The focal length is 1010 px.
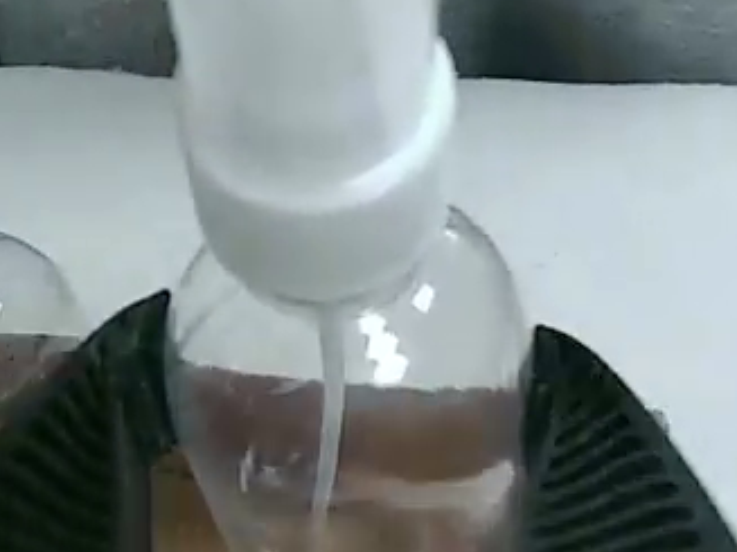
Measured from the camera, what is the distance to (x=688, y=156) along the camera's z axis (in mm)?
325

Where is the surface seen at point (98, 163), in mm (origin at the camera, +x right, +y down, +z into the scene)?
(-95, -39, 353)

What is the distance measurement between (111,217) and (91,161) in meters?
0.033

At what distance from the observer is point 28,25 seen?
379 mm

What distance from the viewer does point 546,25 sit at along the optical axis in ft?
1.098

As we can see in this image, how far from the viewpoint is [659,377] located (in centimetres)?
26.7

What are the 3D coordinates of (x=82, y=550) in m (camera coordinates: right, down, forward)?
(-0.027, 0.026, 0.097)

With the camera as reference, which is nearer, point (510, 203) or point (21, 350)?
point (21, 350)

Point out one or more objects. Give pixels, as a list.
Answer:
- bottle (361, 483)

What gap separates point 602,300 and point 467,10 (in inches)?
4.45

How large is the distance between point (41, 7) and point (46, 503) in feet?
0.999

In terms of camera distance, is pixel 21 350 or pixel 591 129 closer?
pixel 21 350

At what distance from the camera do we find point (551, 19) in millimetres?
331

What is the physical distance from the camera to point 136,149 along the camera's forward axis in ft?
1.173

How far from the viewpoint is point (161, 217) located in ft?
1.083

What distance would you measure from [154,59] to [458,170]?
0.429ft

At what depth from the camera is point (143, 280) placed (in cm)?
31.0
